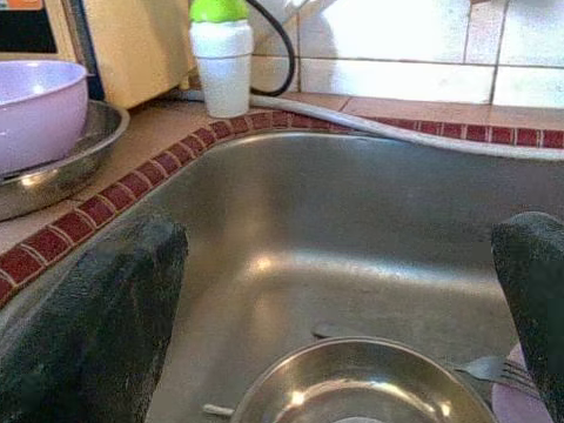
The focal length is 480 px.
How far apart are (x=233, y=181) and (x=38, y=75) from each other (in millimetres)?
169

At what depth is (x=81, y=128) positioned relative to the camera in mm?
322

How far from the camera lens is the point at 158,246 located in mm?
82

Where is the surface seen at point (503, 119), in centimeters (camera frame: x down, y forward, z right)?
(-8.2, 40.9, 19.8)

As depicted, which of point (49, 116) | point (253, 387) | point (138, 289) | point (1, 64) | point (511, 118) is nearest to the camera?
point (138, 289)

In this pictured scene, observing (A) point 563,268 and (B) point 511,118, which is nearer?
(A) point 563,268

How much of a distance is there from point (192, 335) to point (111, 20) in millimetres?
255

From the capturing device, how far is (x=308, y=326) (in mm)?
406

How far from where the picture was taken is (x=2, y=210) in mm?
272

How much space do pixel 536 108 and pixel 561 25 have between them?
0.075 meters

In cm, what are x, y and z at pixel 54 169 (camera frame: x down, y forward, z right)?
(-2.4, 28.0, -13.2)

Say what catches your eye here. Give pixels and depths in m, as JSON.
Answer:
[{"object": "fork", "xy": [490, 369], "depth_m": 0.342}, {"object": "small steel bowl", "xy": [368, 422], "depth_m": 0.308}]

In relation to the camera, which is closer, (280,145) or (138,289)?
(138,289)

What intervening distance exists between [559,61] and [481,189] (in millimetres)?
150

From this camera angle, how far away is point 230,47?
39.6 centimetres

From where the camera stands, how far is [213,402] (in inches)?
13.66

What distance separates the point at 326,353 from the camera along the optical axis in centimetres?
33.7

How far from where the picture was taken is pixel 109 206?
306 mm
